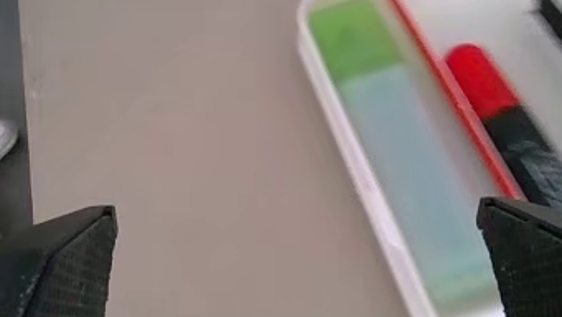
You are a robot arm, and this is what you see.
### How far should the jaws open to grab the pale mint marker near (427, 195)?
2.3cm

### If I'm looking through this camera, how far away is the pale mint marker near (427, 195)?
19.8cm

